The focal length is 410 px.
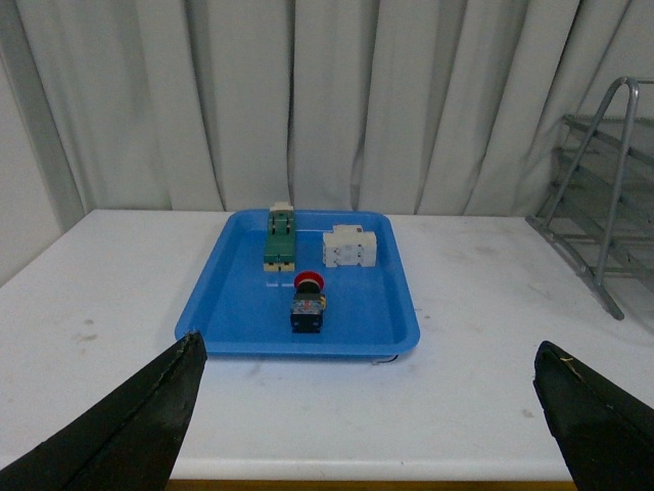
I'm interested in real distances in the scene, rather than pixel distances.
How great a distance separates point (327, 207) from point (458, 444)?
0.468 m

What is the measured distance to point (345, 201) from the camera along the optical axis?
0.728 metres

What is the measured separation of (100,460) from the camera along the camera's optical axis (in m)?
0.063

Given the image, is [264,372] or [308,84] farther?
[308,84]

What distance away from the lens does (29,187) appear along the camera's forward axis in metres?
0.611

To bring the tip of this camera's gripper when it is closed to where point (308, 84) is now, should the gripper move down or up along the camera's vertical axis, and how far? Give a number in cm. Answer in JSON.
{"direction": "up", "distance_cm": 27.0}

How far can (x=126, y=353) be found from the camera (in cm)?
44.7

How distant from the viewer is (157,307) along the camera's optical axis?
0.517 metres

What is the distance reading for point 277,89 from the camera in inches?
24.10

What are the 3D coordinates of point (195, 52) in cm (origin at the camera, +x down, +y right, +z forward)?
(-28.8, -19.0, 58.7)

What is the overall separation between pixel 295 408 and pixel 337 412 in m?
0.040

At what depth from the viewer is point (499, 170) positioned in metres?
0.684

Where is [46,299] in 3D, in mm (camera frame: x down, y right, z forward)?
(63, -368, 531)

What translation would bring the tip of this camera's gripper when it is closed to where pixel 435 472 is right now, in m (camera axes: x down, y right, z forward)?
(0.163, 0.082, 0.237)

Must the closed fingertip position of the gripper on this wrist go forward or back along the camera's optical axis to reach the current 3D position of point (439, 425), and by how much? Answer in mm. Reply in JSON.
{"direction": "forward", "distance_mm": 272}

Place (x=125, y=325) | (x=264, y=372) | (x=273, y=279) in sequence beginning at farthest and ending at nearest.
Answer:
1. (x=273, y=279)
2. (x=125, y=325)
3. (x=264, y=372)

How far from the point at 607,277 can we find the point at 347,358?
417 millimetres

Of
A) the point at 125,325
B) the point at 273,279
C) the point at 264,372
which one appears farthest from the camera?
the point at 273,279

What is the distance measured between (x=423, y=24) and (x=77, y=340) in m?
0.599

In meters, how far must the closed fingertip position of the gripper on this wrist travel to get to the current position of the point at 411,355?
0.370

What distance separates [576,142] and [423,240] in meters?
0.289

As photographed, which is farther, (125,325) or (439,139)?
(439,139)

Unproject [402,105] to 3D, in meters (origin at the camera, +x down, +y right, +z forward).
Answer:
(-0.224, 0.116, 0.625)

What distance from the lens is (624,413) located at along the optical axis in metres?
0.074

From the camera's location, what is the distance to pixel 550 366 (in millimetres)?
94

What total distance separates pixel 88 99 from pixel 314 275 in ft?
1.478

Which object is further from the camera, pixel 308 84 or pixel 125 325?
pixel 308 84
